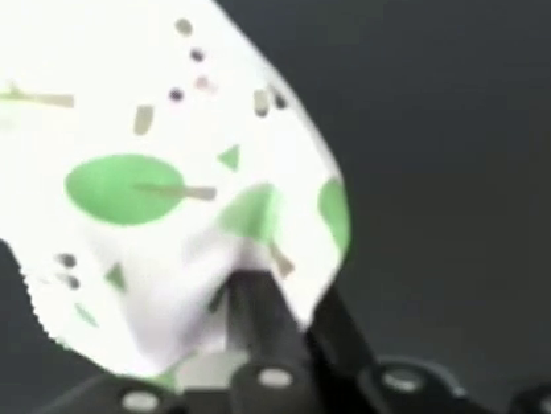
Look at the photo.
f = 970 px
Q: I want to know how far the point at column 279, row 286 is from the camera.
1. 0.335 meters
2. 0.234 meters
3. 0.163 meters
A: 3
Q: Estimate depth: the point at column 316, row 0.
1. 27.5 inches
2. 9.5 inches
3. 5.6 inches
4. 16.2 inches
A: 4
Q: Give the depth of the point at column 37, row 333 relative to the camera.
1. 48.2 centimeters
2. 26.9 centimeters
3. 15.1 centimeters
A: 1
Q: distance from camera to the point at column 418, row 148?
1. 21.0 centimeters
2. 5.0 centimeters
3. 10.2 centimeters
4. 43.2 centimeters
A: 4
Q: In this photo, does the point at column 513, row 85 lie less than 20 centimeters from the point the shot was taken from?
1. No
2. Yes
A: 1
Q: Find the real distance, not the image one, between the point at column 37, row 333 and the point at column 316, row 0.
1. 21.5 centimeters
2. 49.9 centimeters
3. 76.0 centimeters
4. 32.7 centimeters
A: 1
